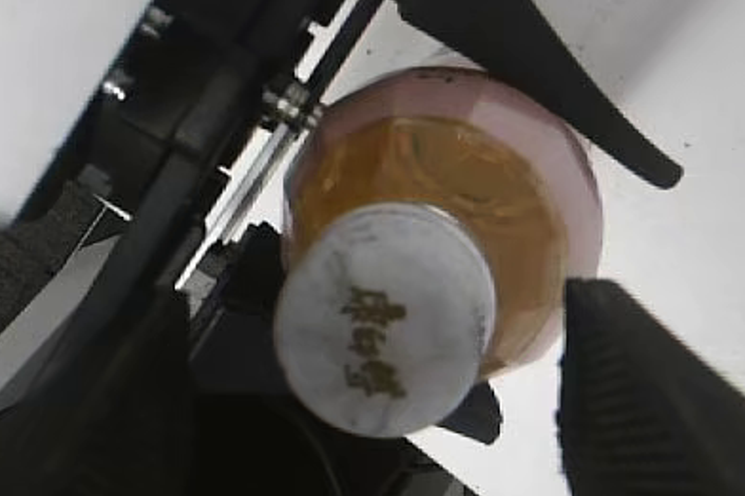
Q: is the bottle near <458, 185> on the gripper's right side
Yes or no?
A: yes
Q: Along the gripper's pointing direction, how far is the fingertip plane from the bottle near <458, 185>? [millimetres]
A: 47
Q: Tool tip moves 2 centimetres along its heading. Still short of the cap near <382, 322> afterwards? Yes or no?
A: no
